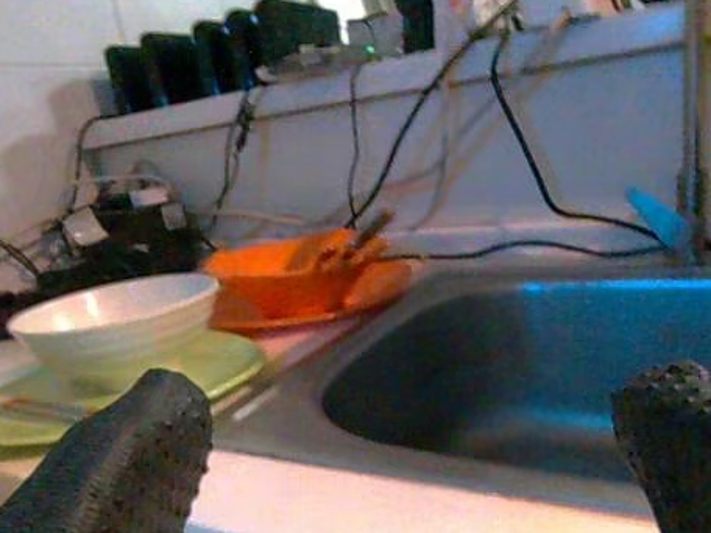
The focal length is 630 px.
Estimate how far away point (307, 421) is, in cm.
39.7
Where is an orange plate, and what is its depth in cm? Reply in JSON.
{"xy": [382, 281], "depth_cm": 61.3}
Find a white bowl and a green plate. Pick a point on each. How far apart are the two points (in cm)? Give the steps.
White bowl: pixel (102, 335), depth ≈ 43.9 cm
Green plate: pixel (220, 360), depth ≈ 50.7 cm
Offset across the image ≈ 6.9 cm
Depth offset = 50.7 − 43.9 = 6.8 cm
Straight-line distance = √(offset across the image² + depth offset²) = √(6.9² + 6.8²) = 9.7 cm
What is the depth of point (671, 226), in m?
0.576
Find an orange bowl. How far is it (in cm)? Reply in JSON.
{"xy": [286, 296], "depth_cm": 58.0}
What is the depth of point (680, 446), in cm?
8.5
